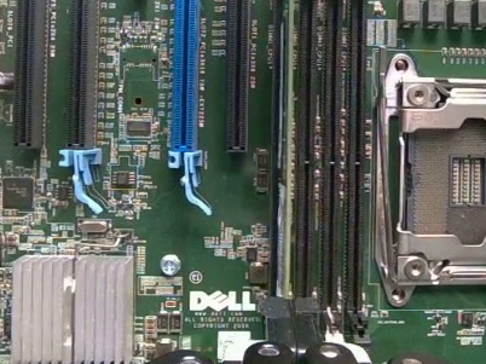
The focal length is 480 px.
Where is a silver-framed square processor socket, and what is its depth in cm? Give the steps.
Location: (468, 175)
Opposite edges: (467, 79), (467, 284)
Span in pixels = 284 - 79 = 205 px
Physical span ≈ 8.5 cm
Distance = focal length · physical span / span in pixels = 480 · 8.5 / 205 = 19.9 cm
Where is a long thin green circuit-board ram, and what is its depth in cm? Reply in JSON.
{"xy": [289, 138], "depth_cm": 19.2}
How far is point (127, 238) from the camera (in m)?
0.193
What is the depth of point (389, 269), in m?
0.194
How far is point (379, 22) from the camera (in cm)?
19.9
